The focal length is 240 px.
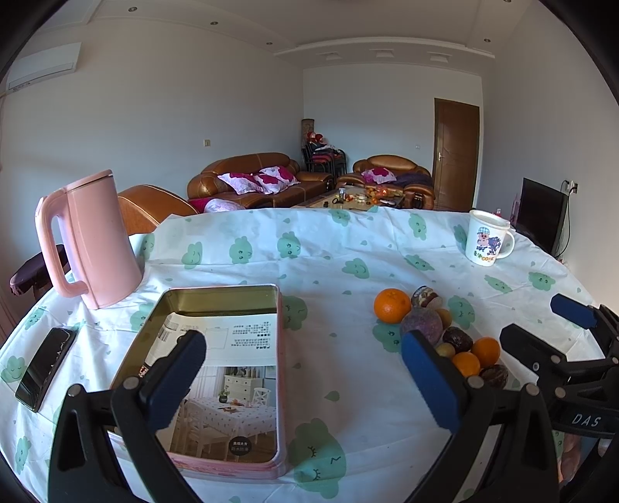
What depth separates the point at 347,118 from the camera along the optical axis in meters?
3.841

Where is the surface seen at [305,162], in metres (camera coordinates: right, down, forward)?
(0.050, -1.944, 4.218)

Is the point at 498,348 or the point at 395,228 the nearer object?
the point at 498,348

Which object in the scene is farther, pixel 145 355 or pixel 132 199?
pixel 132 199

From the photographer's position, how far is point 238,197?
7.230ft

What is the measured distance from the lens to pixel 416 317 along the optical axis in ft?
0.720

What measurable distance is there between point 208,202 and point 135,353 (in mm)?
1436

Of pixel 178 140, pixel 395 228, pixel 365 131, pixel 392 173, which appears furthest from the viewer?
pixel 365 131

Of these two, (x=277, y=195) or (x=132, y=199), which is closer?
(x=132, y=199)

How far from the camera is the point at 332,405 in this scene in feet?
0.594

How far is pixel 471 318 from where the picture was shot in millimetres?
256

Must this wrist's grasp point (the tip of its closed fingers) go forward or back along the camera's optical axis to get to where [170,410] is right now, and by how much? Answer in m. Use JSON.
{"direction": "back", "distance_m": 0.066}

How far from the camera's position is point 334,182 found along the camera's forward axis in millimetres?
3737

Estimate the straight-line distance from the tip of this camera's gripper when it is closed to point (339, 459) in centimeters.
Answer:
11.7

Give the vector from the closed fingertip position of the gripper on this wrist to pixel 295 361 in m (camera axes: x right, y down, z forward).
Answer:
(-0.007, 0.064, 0.098)

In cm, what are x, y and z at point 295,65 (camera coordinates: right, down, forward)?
(-13.9, -395.7, 345.2)

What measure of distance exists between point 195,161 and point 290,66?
2.924m

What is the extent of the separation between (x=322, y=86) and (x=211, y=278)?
4.940m

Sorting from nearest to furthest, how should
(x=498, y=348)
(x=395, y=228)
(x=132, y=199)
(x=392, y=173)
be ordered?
(x=498, y=348), (x=395, y=228), (x=132, y=199), (x=392, y=173)

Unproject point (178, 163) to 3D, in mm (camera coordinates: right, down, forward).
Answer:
(-1419, -1152, 2259)

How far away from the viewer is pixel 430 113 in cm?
314.5

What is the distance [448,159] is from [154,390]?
471.5 cm

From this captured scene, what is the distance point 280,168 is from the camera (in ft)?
10.339

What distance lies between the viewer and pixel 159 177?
2.095 meters

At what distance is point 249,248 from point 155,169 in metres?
2.367

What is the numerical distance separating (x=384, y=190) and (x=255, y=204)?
1271mm

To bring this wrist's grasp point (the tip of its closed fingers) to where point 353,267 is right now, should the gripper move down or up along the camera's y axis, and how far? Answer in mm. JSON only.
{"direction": "up", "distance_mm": 30}
